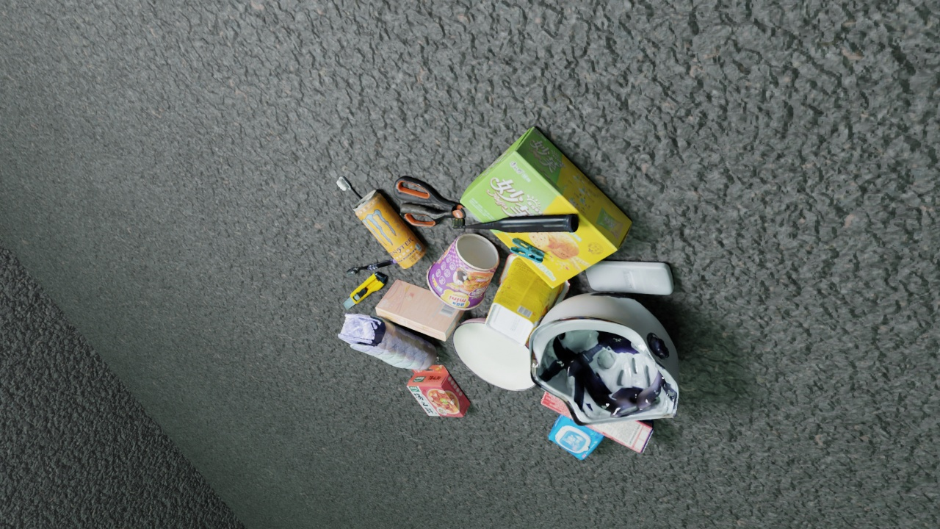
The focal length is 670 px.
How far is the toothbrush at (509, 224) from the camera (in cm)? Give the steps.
Edge pixels: (455, 222), (578, 222)
Actual size parallel to the image plane ≈ 18.1 cm
Size in pixels = 578 − 455 = 123 px
Depth = focal length × actual size ÷ size in pixels = 670 × 18.1 ÷ 123 = 98.6 cm
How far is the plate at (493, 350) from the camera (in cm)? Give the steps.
Edge pixels: (454, 332), (535, 385)
Actual size parallel to the image plane ≈ 19.1 cm
Size in pixels = √((535 − 454)² + (385 − 332)²) = 97 px
Depth = focal length × actual size ÷ size in pixels = 670 × 19.1 ÷ 97 = 131.9 cm
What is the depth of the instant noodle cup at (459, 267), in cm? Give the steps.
Edge pixels: (492, 242), (441, 300)
Actual size parallel to the image plane ≈ 13.2 cm
Size in pixels = √((492 − 441)² + (300 − 242)²) = 77 px
Depth = focal length × actual size ÷ size in pixels = 670 × 13.2 ÷ 77 = 114.9 cm
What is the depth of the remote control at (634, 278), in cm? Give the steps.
Edge pixels: (585, 275), (672, 279)
Actual size parallel to the image plane ≈ 13.6 cm
Size in pixels = √((672 − 585)² + (279 − 275)²) = 87 px
Depth = focal length × actual size ÷ size in pixels = 670 × 13.6 ÷ 87 = 104.7 cm
